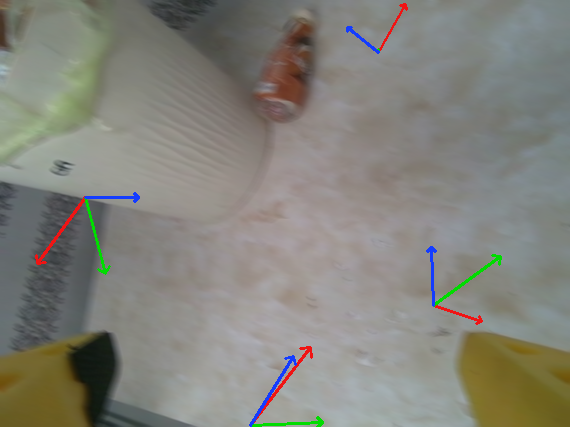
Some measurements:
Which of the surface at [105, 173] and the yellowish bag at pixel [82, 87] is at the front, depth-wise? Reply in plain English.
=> The yellowish bag at pixel [82, 87].
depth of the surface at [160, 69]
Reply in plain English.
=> It's 14.0 inches away.
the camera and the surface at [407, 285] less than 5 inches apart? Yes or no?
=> no
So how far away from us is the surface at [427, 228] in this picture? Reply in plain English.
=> 13.1 inches or so.
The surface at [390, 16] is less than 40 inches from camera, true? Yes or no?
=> yes
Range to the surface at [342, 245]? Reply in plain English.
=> Maybe 15.3 inches.
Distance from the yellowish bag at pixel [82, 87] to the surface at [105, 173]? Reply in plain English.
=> Roughly 3.8 inches in a straight line.
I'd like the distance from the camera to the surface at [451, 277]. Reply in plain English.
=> I'd estimate 12.1 inches.
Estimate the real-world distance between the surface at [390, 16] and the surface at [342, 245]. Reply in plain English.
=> Approximately 11.3 inches.
